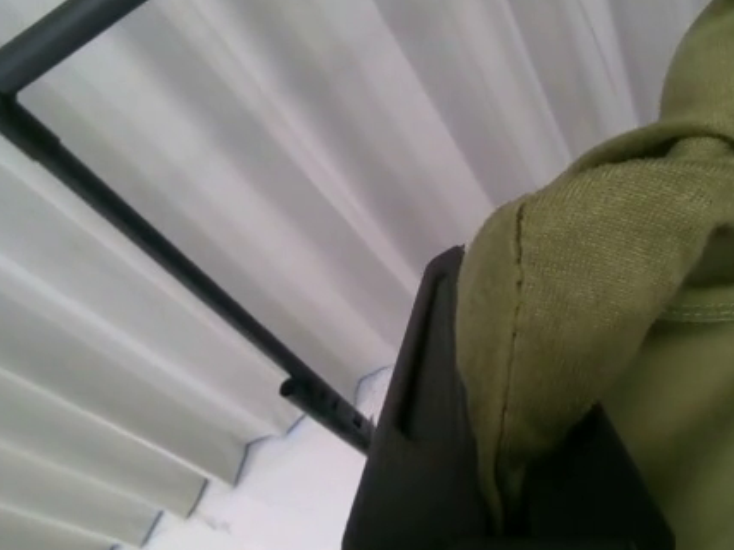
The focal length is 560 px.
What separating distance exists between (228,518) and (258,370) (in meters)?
0.43

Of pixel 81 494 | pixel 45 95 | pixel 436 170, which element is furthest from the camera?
pixel 81 494

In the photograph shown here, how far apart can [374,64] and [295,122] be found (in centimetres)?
18.2

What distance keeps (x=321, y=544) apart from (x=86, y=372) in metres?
0.66

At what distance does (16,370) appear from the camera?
1.21m

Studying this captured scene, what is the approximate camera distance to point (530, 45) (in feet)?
3.45

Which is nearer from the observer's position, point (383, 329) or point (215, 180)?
point (215, 180)

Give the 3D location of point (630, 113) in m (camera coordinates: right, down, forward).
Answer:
(0.573, -0.351, 1.156)

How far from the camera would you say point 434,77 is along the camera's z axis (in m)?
1.07

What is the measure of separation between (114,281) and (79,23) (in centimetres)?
90.7

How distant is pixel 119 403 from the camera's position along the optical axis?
4.415 ft

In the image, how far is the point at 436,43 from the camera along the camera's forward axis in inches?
40.77

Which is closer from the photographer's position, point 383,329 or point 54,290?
point 54,290

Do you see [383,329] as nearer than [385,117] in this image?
No

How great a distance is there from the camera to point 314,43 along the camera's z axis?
100.0 cm

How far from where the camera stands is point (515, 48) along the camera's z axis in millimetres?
1050

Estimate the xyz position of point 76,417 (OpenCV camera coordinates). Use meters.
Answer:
(-0.660, 0.327, 1.337)

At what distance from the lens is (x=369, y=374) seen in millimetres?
1544

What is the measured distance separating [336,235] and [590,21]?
677 mm

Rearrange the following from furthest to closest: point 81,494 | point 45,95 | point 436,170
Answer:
1. point 81,494
2. point 436,170
3. point 45,95

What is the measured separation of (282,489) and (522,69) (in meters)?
1.17

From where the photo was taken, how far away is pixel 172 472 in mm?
1525

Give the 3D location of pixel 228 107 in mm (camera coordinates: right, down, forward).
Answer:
(-243, -302, 1032)
